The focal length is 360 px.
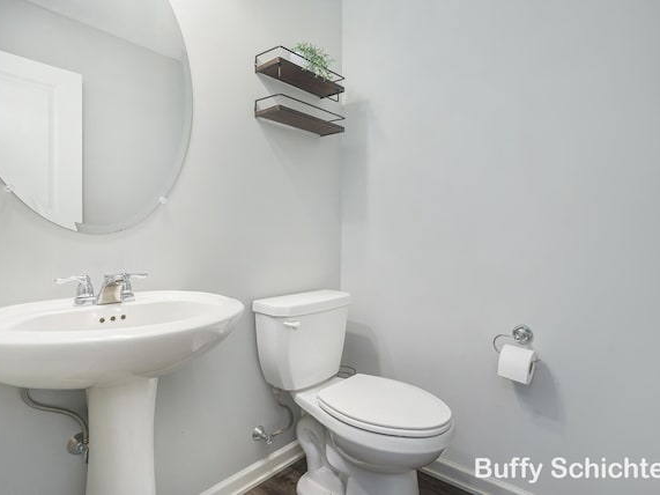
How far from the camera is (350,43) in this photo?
6.33 ft

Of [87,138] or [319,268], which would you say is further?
[319,268]

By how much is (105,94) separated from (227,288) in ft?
2.50

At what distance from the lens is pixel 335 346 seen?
1.58 metres

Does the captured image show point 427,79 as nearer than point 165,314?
No

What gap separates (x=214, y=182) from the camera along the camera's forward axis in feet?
4.48

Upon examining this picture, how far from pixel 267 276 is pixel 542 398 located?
1.17 meters

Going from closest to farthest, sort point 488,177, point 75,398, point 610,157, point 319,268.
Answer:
1. point 75,398
2. point 610,157
3. point 488,177
4. point 319,268

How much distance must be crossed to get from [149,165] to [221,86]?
0.44 metres

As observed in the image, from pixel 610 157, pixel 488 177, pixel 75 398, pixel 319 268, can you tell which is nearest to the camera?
pixel 75 398

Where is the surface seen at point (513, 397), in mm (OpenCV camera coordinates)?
(718, 587, 1434)

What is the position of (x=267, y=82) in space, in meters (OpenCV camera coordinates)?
(-0.27, -0.72, 1.56)

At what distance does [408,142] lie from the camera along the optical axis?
5.63 feet

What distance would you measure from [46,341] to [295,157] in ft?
4.12

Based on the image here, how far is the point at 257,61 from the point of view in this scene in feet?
4.95

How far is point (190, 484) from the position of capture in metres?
1.28

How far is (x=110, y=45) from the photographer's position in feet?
3.63

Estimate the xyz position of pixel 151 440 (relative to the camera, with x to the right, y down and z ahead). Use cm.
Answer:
(-49, 53, 98)

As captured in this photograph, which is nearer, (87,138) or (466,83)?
(87,138)

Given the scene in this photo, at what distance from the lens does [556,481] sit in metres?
1.35

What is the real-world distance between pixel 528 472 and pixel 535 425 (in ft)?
0.63

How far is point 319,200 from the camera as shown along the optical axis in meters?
1.83

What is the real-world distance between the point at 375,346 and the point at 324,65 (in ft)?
4.42
